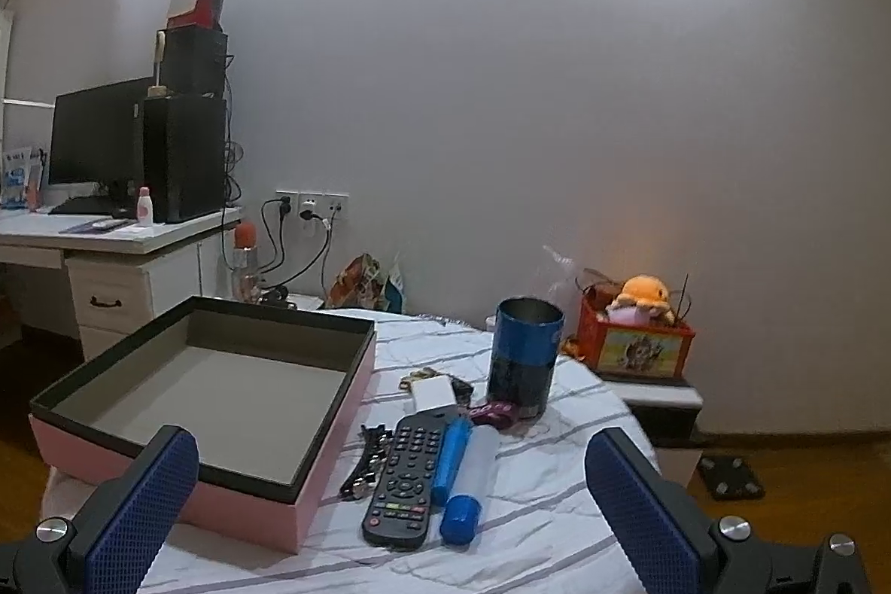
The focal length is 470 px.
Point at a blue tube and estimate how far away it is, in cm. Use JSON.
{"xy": [448, 456], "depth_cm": 34.9}
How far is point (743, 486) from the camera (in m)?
1.204
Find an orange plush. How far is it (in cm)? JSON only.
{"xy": [645, 291], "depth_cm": 118.5}
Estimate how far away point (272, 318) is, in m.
0.524
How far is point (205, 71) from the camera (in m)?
1.190
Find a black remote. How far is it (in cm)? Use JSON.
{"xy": [407, 477], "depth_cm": 33.3}
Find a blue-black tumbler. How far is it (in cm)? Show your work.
Location: (526, 360)
Endpoints: (491, 355), (554, 368)
Apparent span = √((554 - 491)² + (368 - 355)²) = 64 px
True span ≈ 6.2 cm
Distance = focal length · true span / apparent span = 470 · 6.2 / 64 = 45.5 cm
